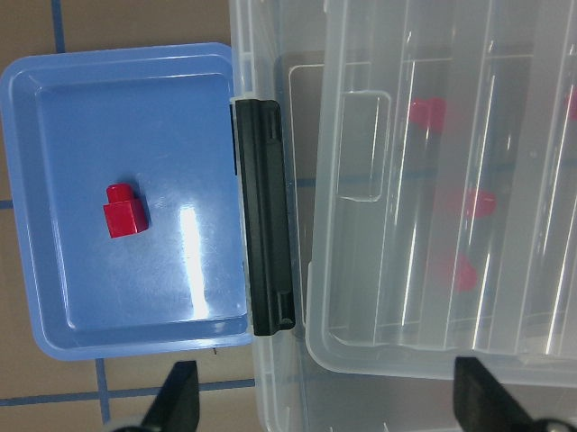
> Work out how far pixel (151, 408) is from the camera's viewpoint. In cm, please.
About 11.4 centimetres from the camera.
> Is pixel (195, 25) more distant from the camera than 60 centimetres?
no
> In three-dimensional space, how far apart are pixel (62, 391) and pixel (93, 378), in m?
~0.041 metres
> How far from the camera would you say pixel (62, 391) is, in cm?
About 49.3 centimetres from the camera.
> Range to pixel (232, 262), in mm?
I'd say 483 millimetres.
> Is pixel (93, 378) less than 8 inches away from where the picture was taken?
no
